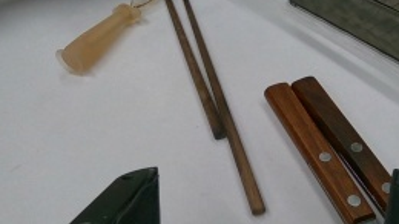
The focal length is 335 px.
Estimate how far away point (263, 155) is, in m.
0.181
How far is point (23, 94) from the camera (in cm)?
23.4
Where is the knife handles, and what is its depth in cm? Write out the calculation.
Location: (326, 146)
Edge pixels: (305, 162), (330, 146)
Size in pixels = √((330 − 305)² + (162 − 146)²) = 30 px
Actual size ≈ 1.5 cm
Depth = focal length × actual size ÷ size in pixels = 335 × 1.5 ÷ 30 = 16.8 cm
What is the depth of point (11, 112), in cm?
22.3
